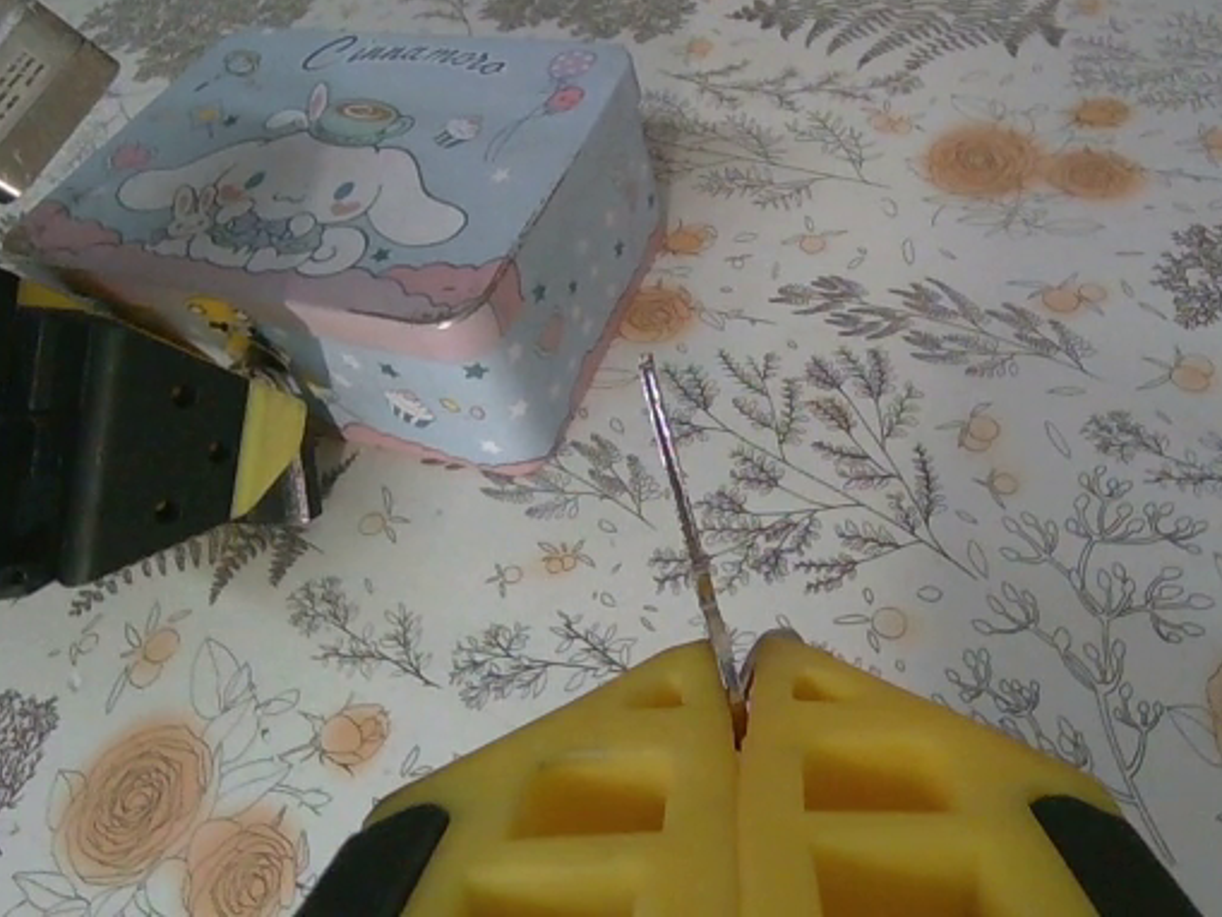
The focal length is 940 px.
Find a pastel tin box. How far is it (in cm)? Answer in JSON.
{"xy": [416, 222], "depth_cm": 26.7}
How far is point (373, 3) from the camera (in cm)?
52.0
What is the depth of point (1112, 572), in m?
0.249
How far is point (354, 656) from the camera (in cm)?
26.2
